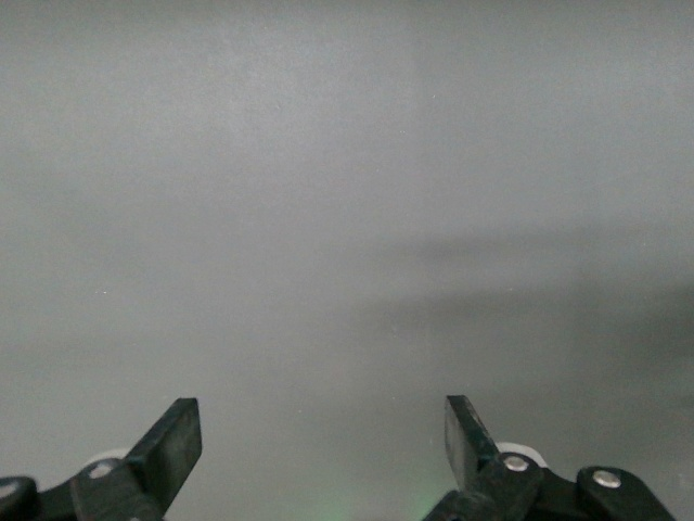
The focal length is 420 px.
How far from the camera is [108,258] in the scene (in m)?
0.543

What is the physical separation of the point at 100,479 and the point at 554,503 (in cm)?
11.0

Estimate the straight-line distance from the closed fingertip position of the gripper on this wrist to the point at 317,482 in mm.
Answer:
529

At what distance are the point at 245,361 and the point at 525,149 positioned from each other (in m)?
0.449

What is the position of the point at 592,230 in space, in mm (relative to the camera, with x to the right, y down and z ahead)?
(298, -43, 514)

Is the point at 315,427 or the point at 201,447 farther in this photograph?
the point at 315,427

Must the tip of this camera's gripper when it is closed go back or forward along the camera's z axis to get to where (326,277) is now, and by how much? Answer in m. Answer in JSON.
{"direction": "forward", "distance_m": 0.376}

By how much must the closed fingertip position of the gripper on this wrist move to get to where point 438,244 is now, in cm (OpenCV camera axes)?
(12.0, -8.8, 36.1)

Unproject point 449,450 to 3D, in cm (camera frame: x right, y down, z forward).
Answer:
(3.5, 6.5, 14.7)

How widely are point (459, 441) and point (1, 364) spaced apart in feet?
2.299

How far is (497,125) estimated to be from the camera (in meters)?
0.487

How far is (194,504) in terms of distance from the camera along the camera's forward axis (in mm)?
641

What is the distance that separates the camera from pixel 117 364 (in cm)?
58.3

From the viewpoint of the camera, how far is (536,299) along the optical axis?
53.9cm

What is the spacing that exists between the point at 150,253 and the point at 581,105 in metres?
0.553

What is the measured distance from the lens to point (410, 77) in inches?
18.76

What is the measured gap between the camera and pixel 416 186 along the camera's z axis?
0.508m

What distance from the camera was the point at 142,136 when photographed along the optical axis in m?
0.503

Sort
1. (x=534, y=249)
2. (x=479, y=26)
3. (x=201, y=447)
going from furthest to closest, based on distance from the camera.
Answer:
(x=534, y=249) > (x=479, y=26) > (x=201, y=447)

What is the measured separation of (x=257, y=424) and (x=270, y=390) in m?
0.061

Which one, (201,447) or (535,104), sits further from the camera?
(535,104)

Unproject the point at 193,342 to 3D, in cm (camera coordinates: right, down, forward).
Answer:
(-21.3, 10.5, 57.0)

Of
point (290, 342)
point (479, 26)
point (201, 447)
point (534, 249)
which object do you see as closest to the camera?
point (201, 447)

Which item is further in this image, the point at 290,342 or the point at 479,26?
the point at 290,342

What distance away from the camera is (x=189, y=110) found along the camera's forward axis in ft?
1.619

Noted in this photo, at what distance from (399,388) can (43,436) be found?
52.9 cm

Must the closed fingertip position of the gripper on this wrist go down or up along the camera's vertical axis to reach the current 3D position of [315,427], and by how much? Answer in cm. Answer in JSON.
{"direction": "down", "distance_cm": 16.9}
